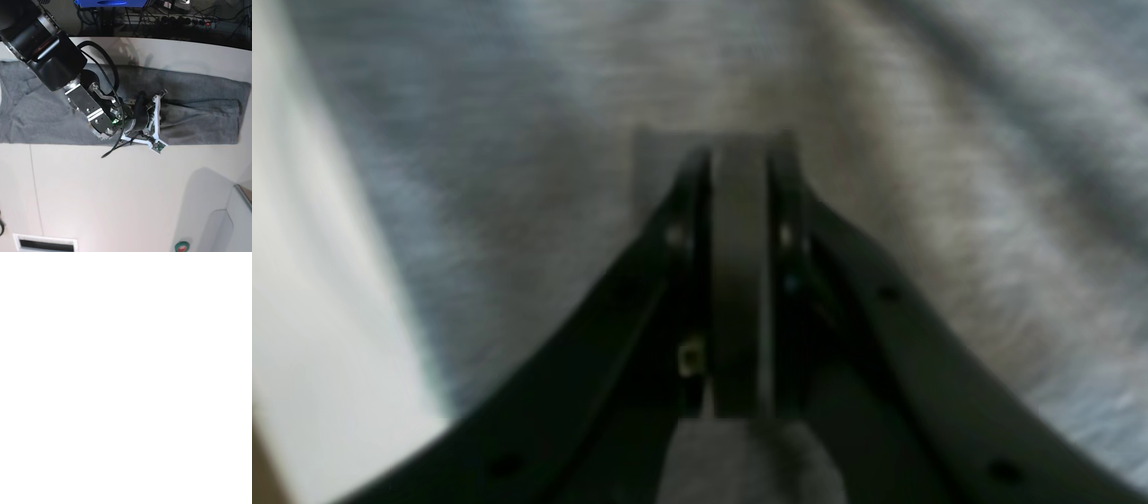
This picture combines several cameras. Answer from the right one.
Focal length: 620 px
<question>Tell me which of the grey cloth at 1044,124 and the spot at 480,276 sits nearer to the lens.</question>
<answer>the grey cloth at 1044,124</answer>
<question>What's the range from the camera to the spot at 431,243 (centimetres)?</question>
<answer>18.2 centimeters</answer>
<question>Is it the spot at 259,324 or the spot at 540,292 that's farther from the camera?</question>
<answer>the spot at 259,324</answer>
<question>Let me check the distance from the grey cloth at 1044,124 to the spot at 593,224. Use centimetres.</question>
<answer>10.9 centimeters</answer>
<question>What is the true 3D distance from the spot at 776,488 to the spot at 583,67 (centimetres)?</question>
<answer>11.5 centimeters</answer>
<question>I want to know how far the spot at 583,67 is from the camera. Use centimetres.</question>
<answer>16.3 centimeters</answer>
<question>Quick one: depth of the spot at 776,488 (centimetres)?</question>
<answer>14.5 centimeters</answer>
